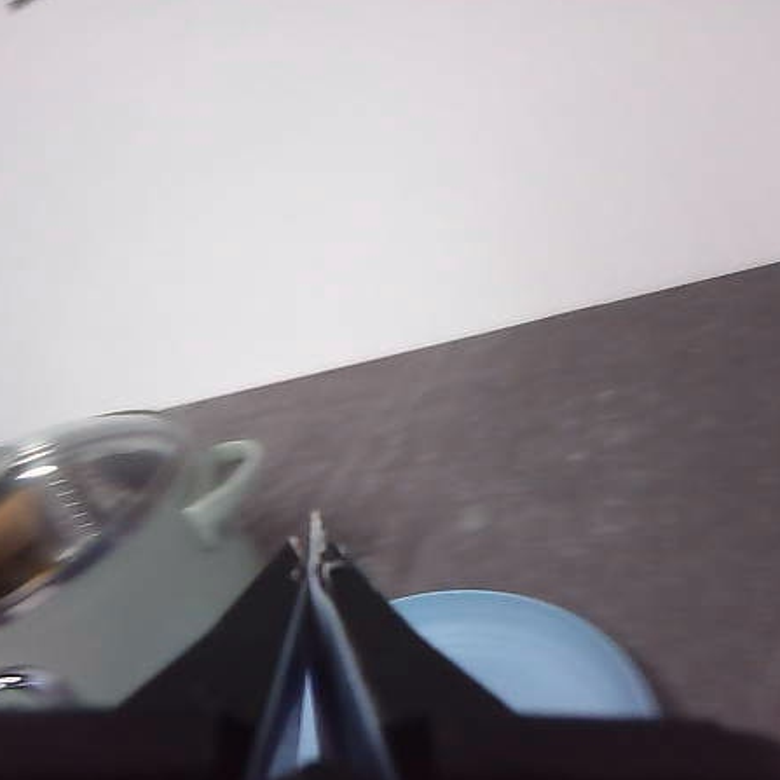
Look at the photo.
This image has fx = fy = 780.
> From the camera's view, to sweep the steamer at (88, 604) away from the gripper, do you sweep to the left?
yes
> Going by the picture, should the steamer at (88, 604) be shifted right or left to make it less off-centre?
right
